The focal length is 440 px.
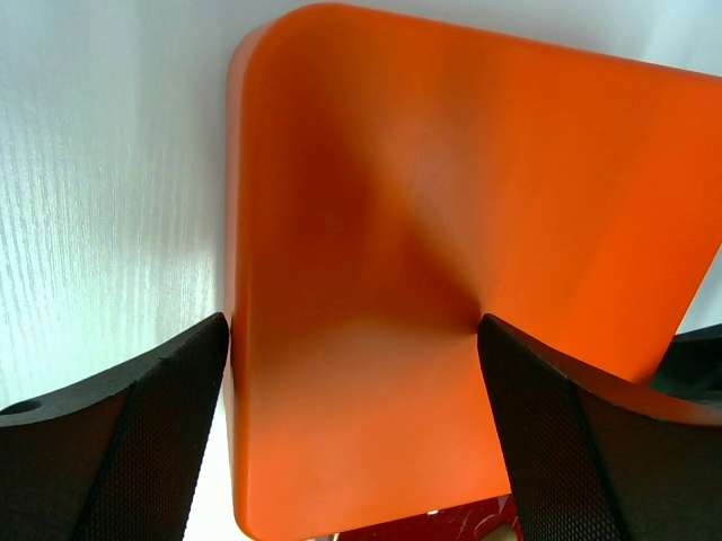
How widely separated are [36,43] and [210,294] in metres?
0.101

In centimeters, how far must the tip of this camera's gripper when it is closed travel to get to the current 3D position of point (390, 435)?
4.5

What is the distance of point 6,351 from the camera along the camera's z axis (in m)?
0.169

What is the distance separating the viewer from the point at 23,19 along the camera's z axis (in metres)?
0.132

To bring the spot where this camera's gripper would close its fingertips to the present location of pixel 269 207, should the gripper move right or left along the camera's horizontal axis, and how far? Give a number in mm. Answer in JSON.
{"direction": "left", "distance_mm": 20}

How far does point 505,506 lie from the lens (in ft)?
1.059

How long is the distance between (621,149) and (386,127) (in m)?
0.079

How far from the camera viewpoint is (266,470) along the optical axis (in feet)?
0.495

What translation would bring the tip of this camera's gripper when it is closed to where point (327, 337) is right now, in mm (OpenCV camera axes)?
(-7, 1, -14)

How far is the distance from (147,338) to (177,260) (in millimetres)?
37

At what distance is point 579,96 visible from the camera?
12.6cm

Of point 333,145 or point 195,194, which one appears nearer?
point 333,145

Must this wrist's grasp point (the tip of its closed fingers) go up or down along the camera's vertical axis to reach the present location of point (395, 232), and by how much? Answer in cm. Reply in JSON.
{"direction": "up", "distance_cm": 3.0}

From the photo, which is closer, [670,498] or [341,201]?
[670,498]

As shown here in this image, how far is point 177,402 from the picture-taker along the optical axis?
0.107 meters

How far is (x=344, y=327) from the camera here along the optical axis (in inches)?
5.32

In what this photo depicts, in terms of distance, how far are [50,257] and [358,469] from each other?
0.450ft

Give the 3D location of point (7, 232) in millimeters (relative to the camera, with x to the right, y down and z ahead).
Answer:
(-124, -14, 153)

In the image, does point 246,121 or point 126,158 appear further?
point 126,158

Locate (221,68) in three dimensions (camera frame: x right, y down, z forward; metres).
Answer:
(-0.049, -0.071, 0.153)

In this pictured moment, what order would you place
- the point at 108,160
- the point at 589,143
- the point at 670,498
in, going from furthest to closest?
the point at 108,160 > the point at 589,143 > the point at 670,498

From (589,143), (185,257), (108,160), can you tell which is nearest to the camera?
(589,143)

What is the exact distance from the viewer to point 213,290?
0.607ft

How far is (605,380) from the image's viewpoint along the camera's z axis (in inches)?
3.58

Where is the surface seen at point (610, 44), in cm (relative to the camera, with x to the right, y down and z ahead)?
(11.2, -10.3, 19.7)

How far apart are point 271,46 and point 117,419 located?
0.084m

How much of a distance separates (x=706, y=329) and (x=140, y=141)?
26.7cm
